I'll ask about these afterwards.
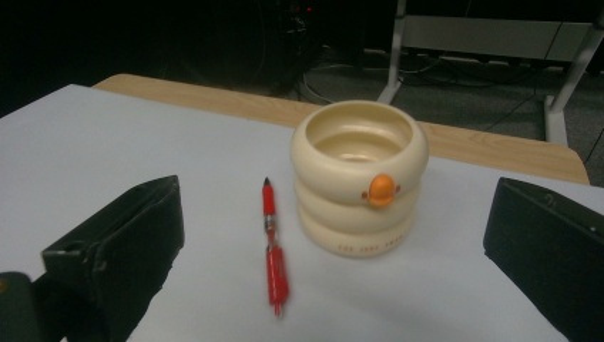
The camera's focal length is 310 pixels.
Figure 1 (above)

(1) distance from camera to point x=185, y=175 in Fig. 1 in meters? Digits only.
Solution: 0.36
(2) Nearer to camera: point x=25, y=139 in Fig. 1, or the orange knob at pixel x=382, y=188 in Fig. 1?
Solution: orange knob at pixel x=382, y=188 in Fig. 1
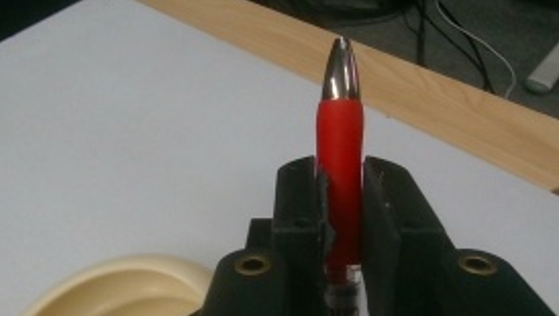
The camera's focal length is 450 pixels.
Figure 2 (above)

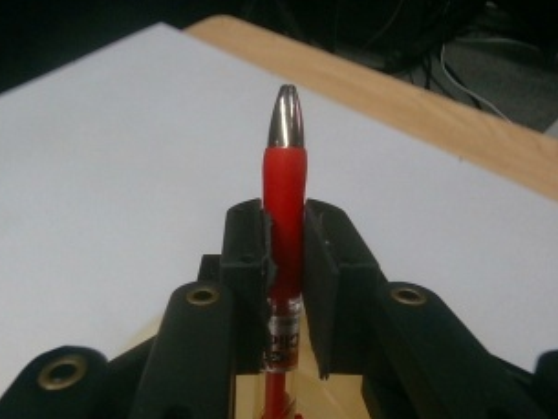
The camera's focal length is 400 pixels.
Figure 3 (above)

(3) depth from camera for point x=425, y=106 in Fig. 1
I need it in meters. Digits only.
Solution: 1.61
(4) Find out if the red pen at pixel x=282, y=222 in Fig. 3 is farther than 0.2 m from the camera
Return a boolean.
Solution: False
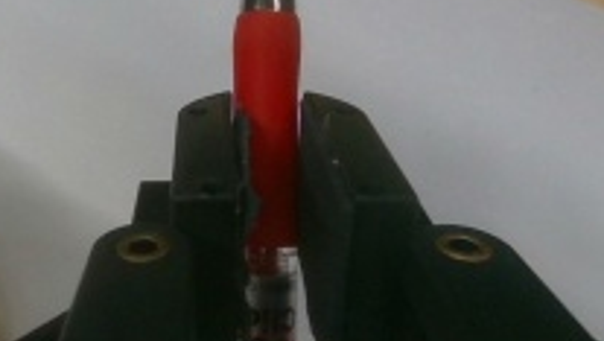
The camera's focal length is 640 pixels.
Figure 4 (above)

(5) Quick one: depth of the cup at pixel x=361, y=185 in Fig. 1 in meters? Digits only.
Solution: 0.20
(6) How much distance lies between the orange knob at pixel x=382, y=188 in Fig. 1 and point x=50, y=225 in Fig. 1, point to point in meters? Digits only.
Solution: 0.33
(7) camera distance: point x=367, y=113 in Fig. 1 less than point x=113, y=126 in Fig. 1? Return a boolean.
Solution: True
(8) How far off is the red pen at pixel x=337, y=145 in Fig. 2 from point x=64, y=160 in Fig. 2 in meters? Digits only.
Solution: 0.32
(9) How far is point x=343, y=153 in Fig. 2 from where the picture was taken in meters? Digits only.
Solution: 0.10
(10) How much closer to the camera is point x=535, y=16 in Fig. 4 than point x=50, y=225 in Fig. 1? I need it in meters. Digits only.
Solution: 0.06
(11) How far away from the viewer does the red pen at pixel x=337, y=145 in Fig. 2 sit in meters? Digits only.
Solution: 0.10
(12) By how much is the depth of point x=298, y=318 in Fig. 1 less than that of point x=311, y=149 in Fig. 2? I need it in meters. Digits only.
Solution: 0.11
